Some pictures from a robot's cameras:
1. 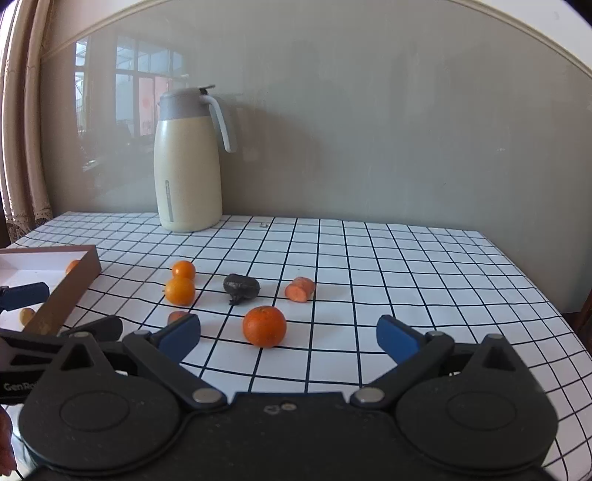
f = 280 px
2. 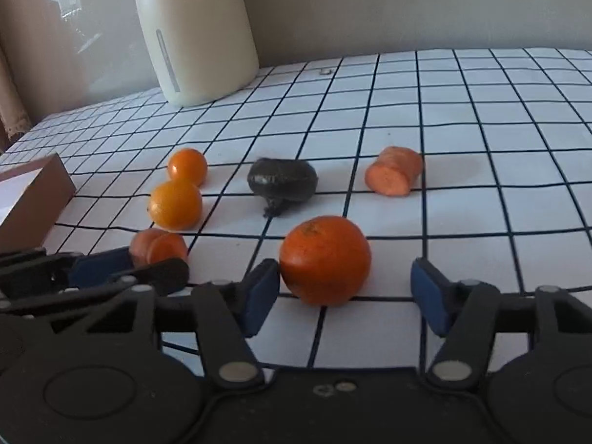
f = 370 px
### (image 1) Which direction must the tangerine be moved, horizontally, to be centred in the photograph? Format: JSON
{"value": "right"}

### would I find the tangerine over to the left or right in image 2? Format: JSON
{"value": "left"}

